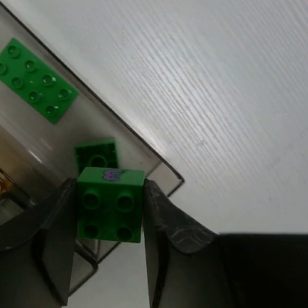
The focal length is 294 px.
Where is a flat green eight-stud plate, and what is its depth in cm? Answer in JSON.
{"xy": [33, 81], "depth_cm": 22.1}
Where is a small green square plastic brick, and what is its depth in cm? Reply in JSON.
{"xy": [110, 189], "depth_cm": 13.6}
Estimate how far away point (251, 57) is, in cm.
23.0
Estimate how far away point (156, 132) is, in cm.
24.1
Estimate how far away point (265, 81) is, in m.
0.233
